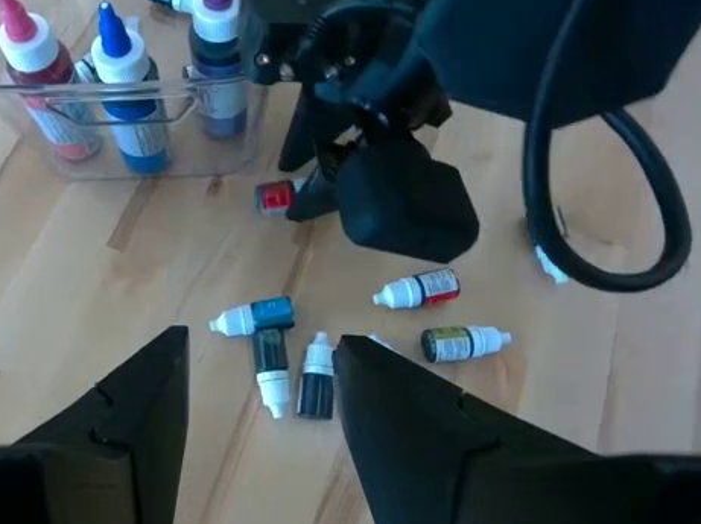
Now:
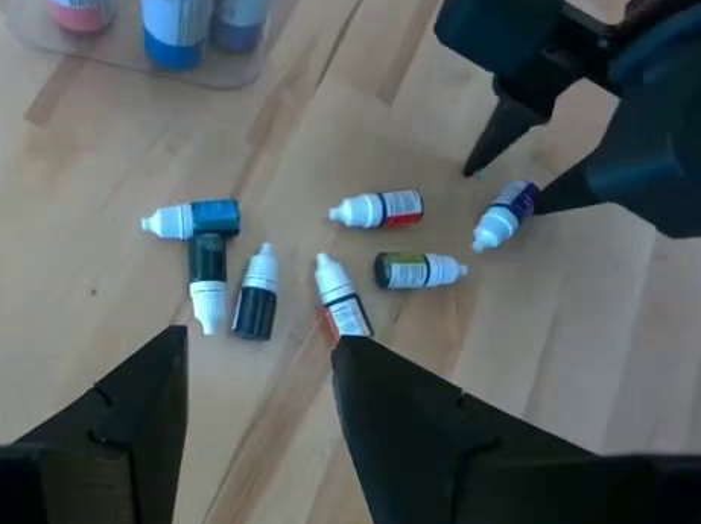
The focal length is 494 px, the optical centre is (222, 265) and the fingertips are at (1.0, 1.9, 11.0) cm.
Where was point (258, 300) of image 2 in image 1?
[317, 384]
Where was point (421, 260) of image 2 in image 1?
[464, 333]
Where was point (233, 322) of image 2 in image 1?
[297, 406]
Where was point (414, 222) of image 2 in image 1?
[452, 299]
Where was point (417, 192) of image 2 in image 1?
[451, 271]
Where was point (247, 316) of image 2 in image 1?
[309, 399]
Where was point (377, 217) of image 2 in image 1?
[418, 298]
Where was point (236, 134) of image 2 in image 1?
[283, 237]
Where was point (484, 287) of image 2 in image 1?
[532, 349]
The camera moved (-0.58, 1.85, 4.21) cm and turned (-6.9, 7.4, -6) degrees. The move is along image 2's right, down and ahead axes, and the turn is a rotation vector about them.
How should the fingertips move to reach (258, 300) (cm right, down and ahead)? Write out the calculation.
Match in image 1: (317, 384)
Lens distortion: small
Corrected for the turn = (317, 384) rotated by (6.9, -7.4, 6) degrees = (241, 327)
Parallax in y = 327 − 300 = 27 px
Pixels from centre = 327 − 265 = 62 px
Depth = (focal length × move down − pixels from centre × move ahead) ÷ parallax = (494 × 1.85 − 62 × 4.21) ÷ 27 = (913.9 − 261.02) ÷ 27 = 652.88 ÷ 27 = 24.2 cm
Right of the camera = (x − centre x) × depth ÷ focal length = (258 − 222) × 24.2 ÷ 494 = 1.8 cm
Down from the camera = (y − centre y) × depth ÷ focal length = (300 − 265) × 24.2 ÷ 494 = 1.7 cm
Offset = (right, down, depth) − fingertips = (1.8, 1.7, 24.2) − (1.0, 1.9, 11.0) = (0.8, -0.2, 13.2) cm
Between the fingers? no
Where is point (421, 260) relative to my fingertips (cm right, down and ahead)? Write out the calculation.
Match in image 1: (464, 333)
Lens distortion: small
Corrected for the turn = (464, 333) rotated by (6.9, -7.4, 6) degrees = (382, 291)
Parallax in x = 382 − 421 = -39 px
Pixels from centre = 382 − 222 = 160 px
Depth = (focal length × move right − pixels from centre × move ahead) ÷ parallax = (494 × (-0.58) − 160 × 4.21) ÷ (-39) = (-286.52 − 673.6) ÷ (-39) = -960.12 ÷ (-39) = 24.6 cm
Right of the camera = (x − centre x) × depth ÷ focal length = (421 − 222) × 24.6 ÷ 494 = 9.9 cm
Down from the camera = (y − centre y) × depth ÷ focal length = (260 − 265) × 24.6 ÷ 494 = -0.2 cm
Offset = (right, down, depth) − fingertips = (9.9, -0.2, 24.6) − (1.0, 1.9, 11.0) = (8.9, -2.1, 13.6) cm
Between the fingers? no
